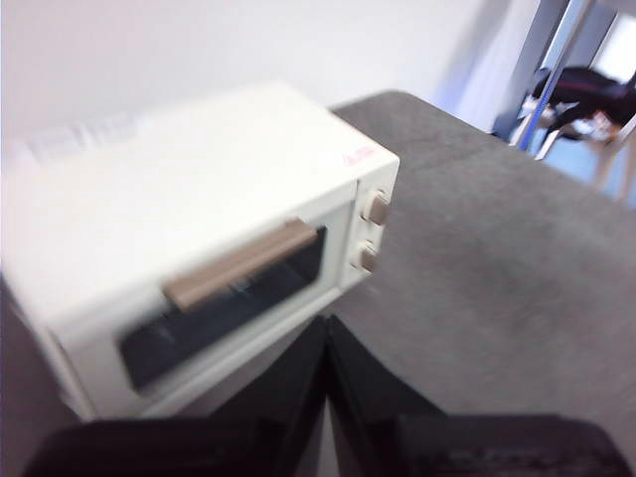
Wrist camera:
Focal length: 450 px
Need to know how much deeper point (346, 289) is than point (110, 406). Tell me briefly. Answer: The range offset of point (346, 289) beyond point (110, 406) is 19.9 cm.
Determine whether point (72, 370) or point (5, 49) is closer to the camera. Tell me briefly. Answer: Of point (72, 370) and point (5, 49), the camera is closer to point (72, 370).
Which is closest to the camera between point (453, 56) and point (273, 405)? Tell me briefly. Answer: Out of point (453, 56) and point (273, 405), closest to the camera is point (273, 405).
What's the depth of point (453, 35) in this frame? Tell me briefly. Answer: Along the camera's viewing axis, point (453, 35) is 119.9 cm out.
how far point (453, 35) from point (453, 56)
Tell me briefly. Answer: Taking depth into account, point (453, 35) and point (453, 56) are 6.7 cm apart.
